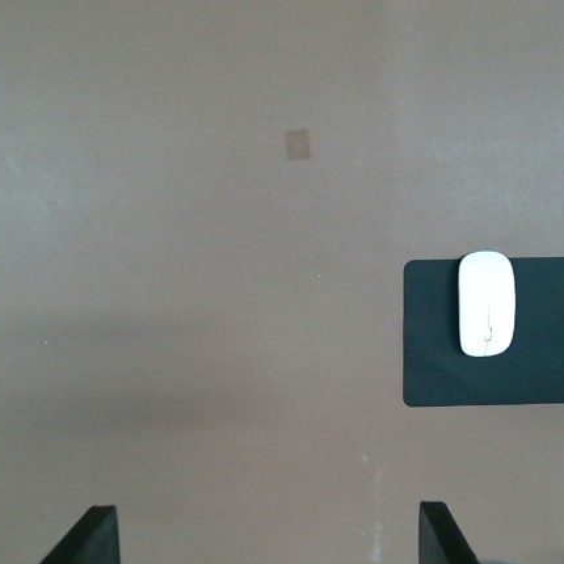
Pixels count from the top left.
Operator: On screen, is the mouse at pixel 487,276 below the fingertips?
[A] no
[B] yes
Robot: A
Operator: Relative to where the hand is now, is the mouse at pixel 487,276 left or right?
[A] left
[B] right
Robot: B
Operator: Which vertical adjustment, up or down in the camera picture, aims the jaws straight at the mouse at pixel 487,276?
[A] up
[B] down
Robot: A
